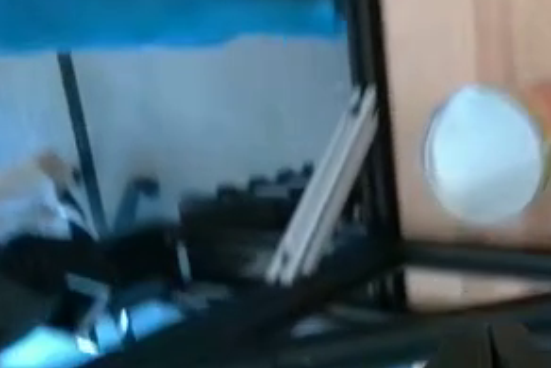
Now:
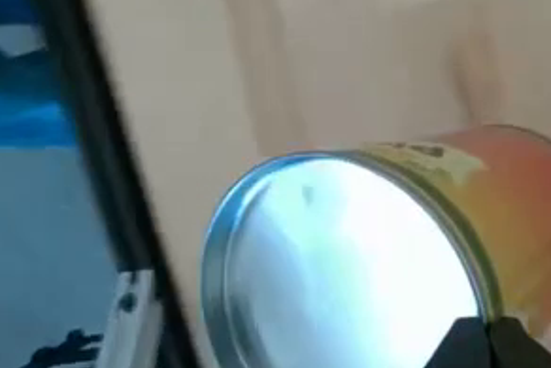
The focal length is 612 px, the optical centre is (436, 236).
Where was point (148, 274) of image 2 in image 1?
[372, 92]
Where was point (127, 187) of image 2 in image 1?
[370, 22]
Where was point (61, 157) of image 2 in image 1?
[317, 47]
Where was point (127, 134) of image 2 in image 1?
out of view
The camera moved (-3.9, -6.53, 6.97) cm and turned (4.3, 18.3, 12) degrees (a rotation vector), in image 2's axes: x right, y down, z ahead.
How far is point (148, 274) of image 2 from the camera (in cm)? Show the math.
Same point in image 1: (372, 92)
Lens distortion: small
Without the rotation = (372, 92) rotated by (-4.3, -18.3, -12) degrees = (137, 168)
Disparity in y = 168 - 274 = -106 px
Pixels from centre = 168 - 236 = -68 px
Depth = (focal length · move down - pixels from centre · move ahead) / disparity = (612 · (-6.53) - (-68) · 6.97) / (-106) = (-3996.36 - (-473.96)) / (-106) = -3522.4 / (-106) = 33.2 cm
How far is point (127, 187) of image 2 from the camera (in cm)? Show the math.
Same point in image 1: (370, 22)
Lens distortion: small
Without the rotation = (370, 22) rotated by (-4.3, -18.3, -12) degrees = (119, 95)
Disparity in y = 95 - 187 = -92 px
Pixels from centre = 95 - 236 = -141 px
Depth = (focal length · move down - pixels from centre · move ahead) / disparity = (612 · (-6.53) - (-141) · 6.97) / (-92) = (-3996.36 - (-982.77)) / (-92) = -3013.59 / (-92) = 32.8 cm
